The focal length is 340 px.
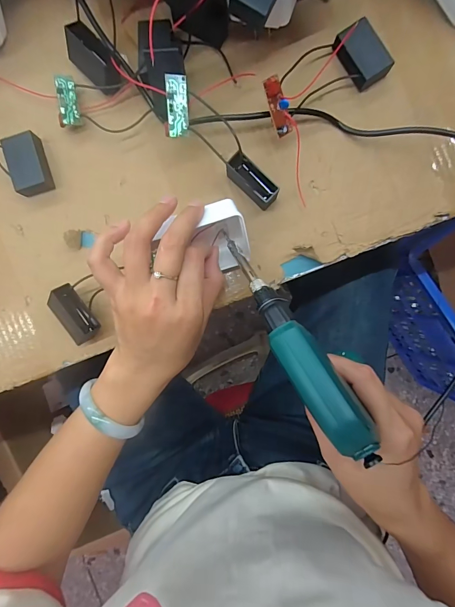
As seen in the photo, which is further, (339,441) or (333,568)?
(333,568)

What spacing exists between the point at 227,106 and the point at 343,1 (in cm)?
13.9

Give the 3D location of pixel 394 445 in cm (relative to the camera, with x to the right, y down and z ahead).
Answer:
(11.4, 9.7, 23.1)

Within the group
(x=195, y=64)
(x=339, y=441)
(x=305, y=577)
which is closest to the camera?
(x=339, y=441)

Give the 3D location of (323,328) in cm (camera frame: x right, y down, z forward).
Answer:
(13.2, 3.5, 46.6)

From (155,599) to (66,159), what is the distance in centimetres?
35.1

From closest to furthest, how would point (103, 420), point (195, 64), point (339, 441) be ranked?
1. point (339, 441)
2. point (103, 420)
3. point (195, 64)

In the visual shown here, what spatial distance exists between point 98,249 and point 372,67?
0.902ft

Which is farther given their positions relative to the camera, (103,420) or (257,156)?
(257,156)

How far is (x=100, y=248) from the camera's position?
0.241 m

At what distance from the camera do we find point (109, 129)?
0.308 meters

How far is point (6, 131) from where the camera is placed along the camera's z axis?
306 mm

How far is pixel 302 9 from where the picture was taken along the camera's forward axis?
307mm

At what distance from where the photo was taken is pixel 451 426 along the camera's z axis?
1046mm

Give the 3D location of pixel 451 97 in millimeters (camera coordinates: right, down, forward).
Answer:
(201, -186, 303)

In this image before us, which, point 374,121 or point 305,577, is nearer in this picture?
point 305,577

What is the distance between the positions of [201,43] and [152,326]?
267mm

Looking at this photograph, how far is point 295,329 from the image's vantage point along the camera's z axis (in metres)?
0.219

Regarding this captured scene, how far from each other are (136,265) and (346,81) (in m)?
0.255

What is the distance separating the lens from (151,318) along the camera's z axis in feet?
0.763

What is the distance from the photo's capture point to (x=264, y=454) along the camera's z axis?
0.396m

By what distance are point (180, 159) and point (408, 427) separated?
0.934ft

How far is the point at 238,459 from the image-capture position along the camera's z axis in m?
0.381
